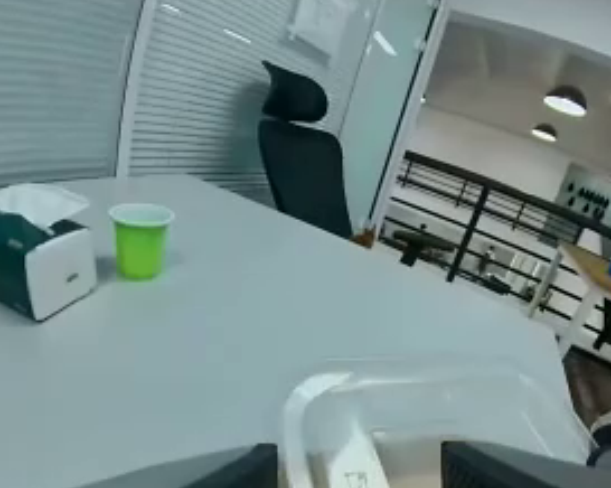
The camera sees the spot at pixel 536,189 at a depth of 3.432 metres.
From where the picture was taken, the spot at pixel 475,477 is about 0.063 metres away.
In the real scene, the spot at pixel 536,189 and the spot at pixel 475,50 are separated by 1.812 metres, point to point.
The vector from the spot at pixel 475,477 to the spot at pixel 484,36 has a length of 4.644 metres.
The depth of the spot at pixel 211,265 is 0.476 metres.
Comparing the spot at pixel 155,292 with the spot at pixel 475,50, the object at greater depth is the spot at pixel 475,50.
